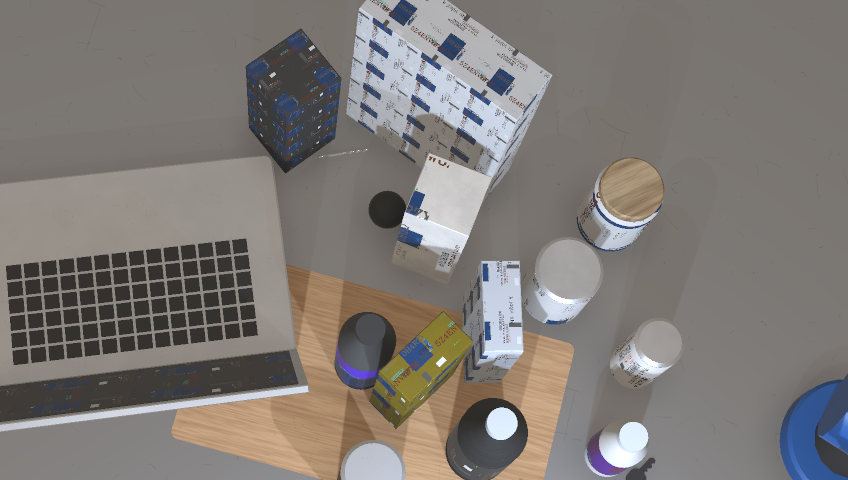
1. How far from the camera would you say the can located at (561, 280) is? Report lengths in m. Leave out the unit.
1.63
2. Report the depth value at the bottle located at (364, 349). Report lengths in m. Leave out the unit.
1.54
3. Guess how far the box located at (442, 85) is from the lens. Report lengths in m. Leave out the unit.
1.52
4. What distance is the spot at (221, 229) from the camera at? Report lengths in m. Leave out the unit.
1.71
5. Please compute the straight-line distance between the box located at (442, 85) and the can located at (561, 280). Report lengths in m. Leave out the unit.
0.26
6. Give me the depth of the spot at (183, 39). Report lengths in m. Leave out the unit.
1.78
